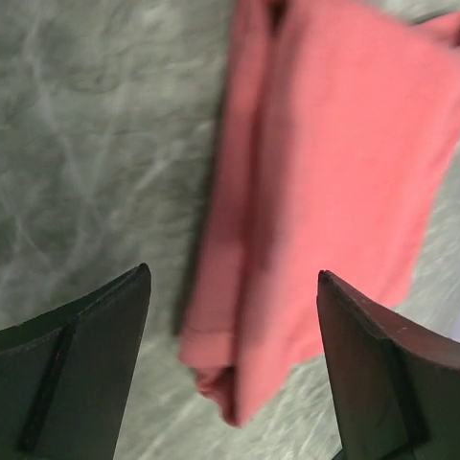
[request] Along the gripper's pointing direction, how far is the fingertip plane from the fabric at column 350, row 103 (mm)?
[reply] 64 millimetres
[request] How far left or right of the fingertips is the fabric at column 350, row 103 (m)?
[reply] Right by 0.049 metres
